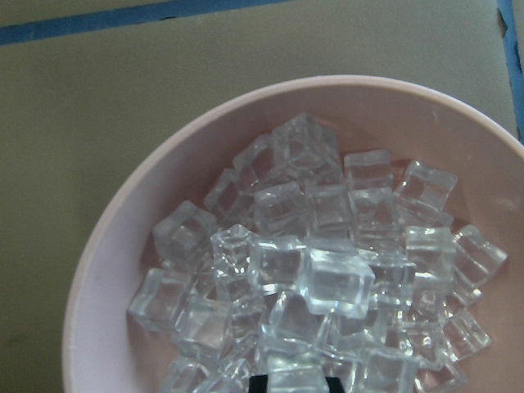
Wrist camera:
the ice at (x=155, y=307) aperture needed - 2.1 cm
